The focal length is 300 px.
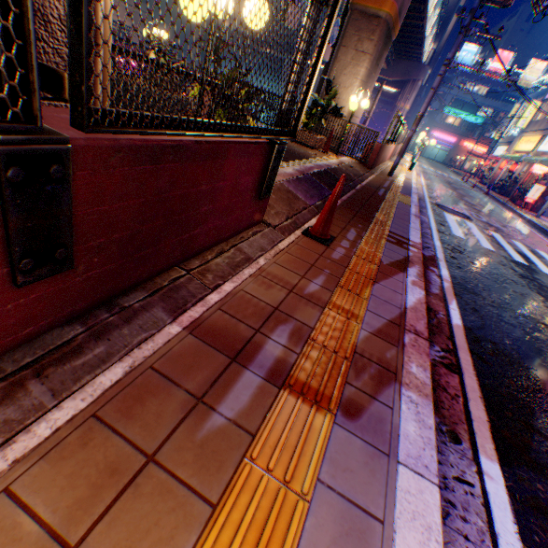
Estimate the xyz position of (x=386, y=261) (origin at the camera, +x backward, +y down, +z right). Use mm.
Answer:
(-4094, -164, 1516)

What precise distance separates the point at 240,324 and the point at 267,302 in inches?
15.8

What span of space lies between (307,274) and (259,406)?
5.54ft

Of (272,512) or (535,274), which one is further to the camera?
(535,274)

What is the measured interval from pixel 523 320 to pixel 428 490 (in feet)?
13.4

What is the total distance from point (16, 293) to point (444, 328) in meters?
3.81

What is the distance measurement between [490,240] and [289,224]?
25.8 ft

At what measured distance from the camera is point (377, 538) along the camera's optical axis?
127 cm

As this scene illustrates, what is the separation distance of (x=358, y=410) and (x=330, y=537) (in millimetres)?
701

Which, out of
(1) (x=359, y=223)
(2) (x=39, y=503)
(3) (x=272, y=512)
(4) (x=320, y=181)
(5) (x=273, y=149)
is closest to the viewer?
(2) (x=39, y=503)

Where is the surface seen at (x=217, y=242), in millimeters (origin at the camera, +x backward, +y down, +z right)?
(-2856, -304, -540)

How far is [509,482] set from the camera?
199 cm

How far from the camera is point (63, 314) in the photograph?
1.56 metres

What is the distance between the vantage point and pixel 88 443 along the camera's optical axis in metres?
1.21

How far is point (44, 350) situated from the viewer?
1.43m

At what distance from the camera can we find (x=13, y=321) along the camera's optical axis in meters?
1.32

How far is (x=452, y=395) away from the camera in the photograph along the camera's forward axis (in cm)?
251

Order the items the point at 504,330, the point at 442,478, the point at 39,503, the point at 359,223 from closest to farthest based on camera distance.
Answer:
the point at 39,503, the point at 442,478, the point at 504,330, the point at 359,223

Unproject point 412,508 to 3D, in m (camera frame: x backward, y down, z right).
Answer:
(-1.42, 1.11, 0.65)

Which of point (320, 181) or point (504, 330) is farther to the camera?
point (320, 181)

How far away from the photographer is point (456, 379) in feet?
8.92

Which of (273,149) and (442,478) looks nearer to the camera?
(442,478)

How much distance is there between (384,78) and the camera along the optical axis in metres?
37.3
